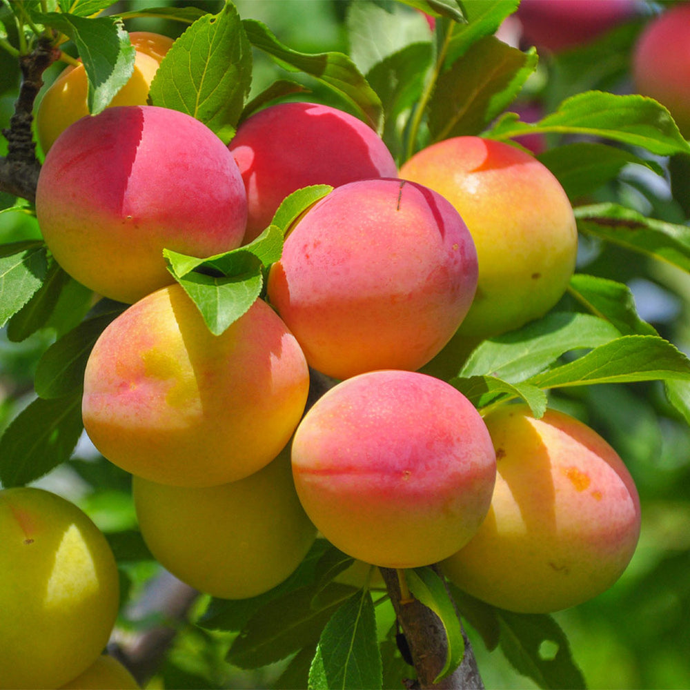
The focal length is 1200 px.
The true width of the apricot at (x=192, y=392) is 5 centimetres.
